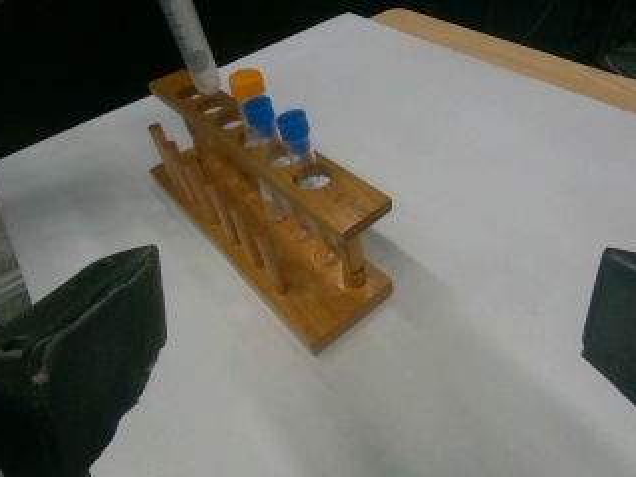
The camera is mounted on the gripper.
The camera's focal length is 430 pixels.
Query: Find the distance between pixel (442, 54) and the camera. Use metres.
Result: 0.507 meters
Query: Give me the depth of pixel (430, 452). Use metres.
Result: 0.218 meters
Query: Which of pixel (476, 269) and pixel (114, 120) is at the greater distance from the camera?
Result: pixel (114, 120)
Query: Find the distance between pixel (267, 132) and the camera. Use metres.
Result: 0.244 meters
